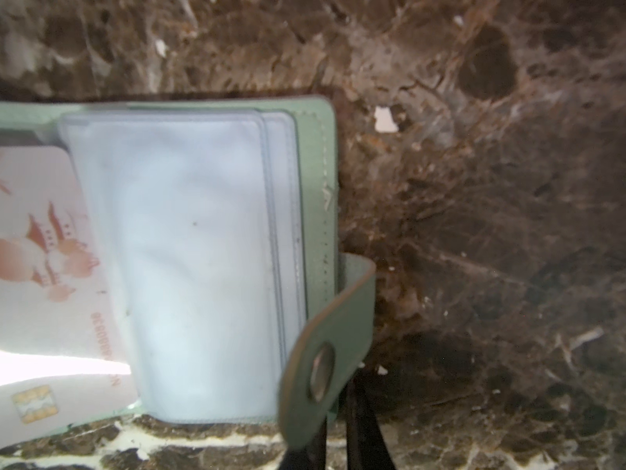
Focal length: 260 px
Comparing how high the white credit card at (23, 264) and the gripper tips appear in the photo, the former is higher.
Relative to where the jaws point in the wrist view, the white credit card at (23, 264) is 0.047 metres up.
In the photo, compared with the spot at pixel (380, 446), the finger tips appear higher.
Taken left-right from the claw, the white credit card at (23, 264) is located 0.093 metres to the left.
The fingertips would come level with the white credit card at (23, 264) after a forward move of 0.008 metres.
